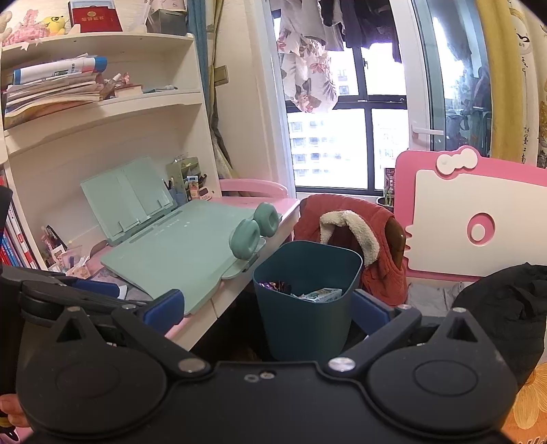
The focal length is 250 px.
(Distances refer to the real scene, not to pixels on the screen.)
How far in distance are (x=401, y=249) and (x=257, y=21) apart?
39.33 inches

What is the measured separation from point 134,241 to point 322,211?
0.615 metres

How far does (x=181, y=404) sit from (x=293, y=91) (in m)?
2.164

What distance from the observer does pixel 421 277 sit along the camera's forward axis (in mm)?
796

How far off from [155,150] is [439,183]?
1.066 meters

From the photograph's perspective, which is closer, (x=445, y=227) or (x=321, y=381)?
(x=321, y=381)

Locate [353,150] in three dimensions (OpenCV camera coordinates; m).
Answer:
(0.847, -0.836, 2.382)

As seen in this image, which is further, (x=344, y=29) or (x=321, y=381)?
(x=344, y=29)

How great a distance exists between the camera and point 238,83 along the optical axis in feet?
3.013

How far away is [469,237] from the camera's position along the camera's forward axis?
0.658 meters

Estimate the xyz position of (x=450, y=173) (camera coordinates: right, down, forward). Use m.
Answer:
(0.574, -0.190, 0.643)

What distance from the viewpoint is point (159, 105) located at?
0.732 m

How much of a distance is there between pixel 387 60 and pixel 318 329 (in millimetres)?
2373

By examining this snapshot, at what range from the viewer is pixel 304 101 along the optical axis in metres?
1.902

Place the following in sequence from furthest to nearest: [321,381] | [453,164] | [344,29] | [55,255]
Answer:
[344,29] → [453,164] → [55,255] → [321,381]

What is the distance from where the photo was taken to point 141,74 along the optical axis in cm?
78.3

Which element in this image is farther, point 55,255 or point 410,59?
point 410,59

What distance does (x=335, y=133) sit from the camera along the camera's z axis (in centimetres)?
237.6

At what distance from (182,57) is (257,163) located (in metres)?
0.584

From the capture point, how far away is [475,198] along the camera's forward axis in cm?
61.5

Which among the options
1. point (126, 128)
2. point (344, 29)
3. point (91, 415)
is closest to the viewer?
point (91, 415)

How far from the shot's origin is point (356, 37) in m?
1.048

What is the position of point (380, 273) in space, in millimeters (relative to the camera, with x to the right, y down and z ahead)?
(329, 119, 699)
